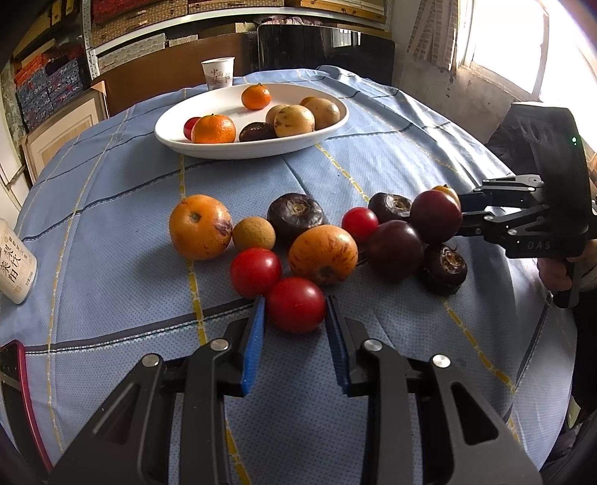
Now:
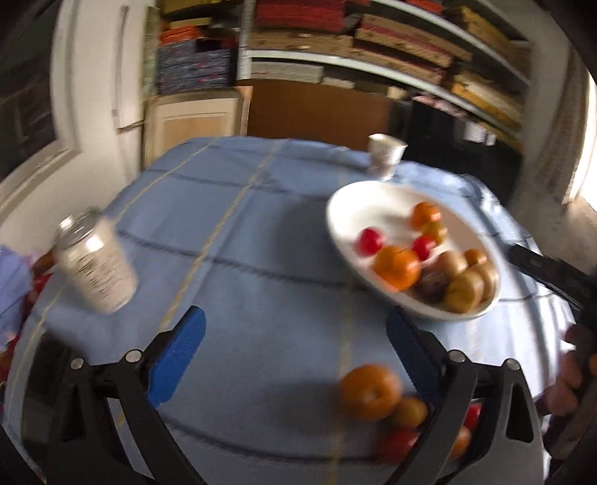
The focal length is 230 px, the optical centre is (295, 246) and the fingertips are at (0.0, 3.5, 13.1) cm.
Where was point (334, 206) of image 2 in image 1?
[162, 122]
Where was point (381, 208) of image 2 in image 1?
[216, 108]
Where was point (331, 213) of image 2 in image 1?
[159, 127]
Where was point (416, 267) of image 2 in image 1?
[231, 120]
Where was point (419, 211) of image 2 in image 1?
[249, 93]
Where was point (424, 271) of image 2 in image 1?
[250, 125]
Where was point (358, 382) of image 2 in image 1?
[175, 214]
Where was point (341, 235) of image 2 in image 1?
[173, 137]
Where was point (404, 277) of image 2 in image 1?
[218, 131]
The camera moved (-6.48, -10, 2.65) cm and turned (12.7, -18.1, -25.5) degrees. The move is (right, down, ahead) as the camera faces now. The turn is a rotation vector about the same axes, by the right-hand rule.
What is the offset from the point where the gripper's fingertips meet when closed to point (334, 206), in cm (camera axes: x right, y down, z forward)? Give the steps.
Same point in image 1: (162, 122)
Lens distortion: too large to triangulate
Depth ≈ 27.5 cm
Right of the camera = (x − centre x) × depth ÷ focal length = (334 − 295) × 27.5 ÷ 230 = 4.7 cm
Down from the camera = (y − centre y) × depth ÷ focal length = (206 − 246) × 27.5 ÷ 230 = -4.8 cm
Offset = (right, down, depth) − fingertips = (4.7, -4.8, 27.5) − (0.0, 3.5, 13.1) = (4.7, -8.3, 14.4) cm
Between the fingers? no
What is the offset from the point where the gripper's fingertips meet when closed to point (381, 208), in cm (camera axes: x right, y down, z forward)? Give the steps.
Same point in image 1: (216, 108)
Lens distortion: too large to triangulate
Depth ≈ 33.2 cm
Right of the camera ≈ 13.3 cm
Down from the camera ≈ -5.8 cm
Offset = (right, down, depth) − fingertips = (13.3, -5.8, 33.2) − (0.0, 3.5, 13.1) = (13.3, -9.3, 20.1) cm
Between the fingers? no
